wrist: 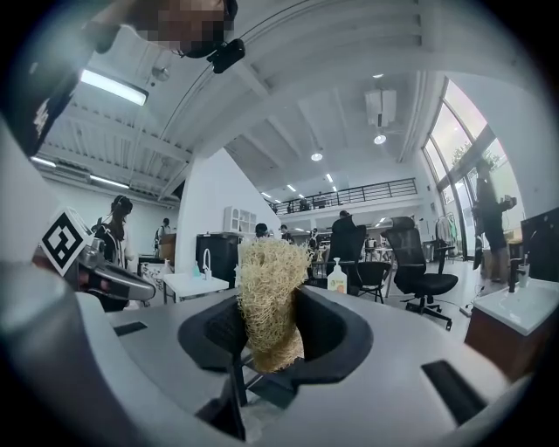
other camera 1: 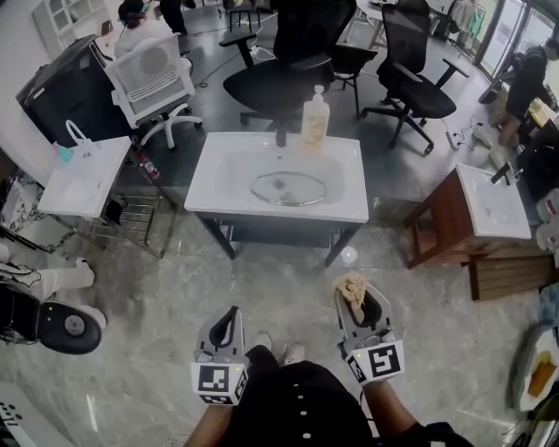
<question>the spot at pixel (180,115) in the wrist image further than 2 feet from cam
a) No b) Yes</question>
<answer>b)</answer>
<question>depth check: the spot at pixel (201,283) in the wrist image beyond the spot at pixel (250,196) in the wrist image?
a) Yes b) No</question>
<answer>b)</answer>
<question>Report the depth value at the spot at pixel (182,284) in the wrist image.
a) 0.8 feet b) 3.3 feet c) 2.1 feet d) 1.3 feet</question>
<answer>b)</answer>
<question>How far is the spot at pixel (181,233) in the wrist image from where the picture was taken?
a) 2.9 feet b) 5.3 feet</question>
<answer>b)</answer>
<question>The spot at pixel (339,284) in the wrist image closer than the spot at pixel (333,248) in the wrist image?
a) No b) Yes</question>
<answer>b)</answer>
